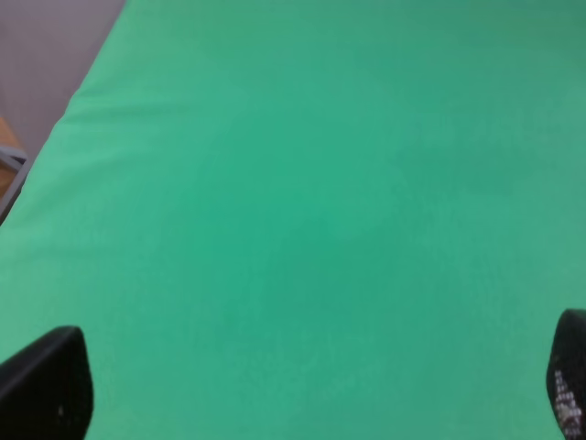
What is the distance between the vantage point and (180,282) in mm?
385

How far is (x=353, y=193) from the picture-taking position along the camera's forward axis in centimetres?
42.7

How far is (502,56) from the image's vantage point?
511 mm

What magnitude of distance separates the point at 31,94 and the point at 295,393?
3.257 ft

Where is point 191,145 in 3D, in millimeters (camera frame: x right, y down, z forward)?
(-81, -58, 449)

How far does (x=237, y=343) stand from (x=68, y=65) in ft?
2.75

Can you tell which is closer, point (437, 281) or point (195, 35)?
point (437, 281)

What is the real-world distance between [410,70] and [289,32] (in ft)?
0.39

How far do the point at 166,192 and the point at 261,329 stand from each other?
0.433 ft

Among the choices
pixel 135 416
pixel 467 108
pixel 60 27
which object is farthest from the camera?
pixel 60 27

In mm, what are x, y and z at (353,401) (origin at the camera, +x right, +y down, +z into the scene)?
(38, 113, 345)

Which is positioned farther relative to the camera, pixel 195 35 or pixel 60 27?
pixel 60 27

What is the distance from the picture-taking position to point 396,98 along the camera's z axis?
48.1 cm

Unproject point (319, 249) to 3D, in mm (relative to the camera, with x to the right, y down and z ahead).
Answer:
(20, 23, 401)

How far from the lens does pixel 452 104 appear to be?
47.8cm

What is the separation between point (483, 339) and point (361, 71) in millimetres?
255

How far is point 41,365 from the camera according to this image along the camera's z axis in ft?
0.31

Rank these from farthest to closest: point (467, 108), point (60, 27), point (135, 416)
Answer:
point (60, 27)
point (467, 108)
point (135, 416)

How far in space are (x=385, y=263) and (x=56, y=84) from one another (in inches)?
35.43

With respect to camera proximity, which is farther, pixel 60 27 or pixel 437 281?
pixel 60 27

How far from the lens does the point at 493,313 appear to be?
1.241 ft

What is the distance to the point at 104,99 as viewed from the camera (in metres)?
0.47

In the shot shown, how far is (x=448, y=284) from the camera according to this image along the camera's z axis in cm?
38.9
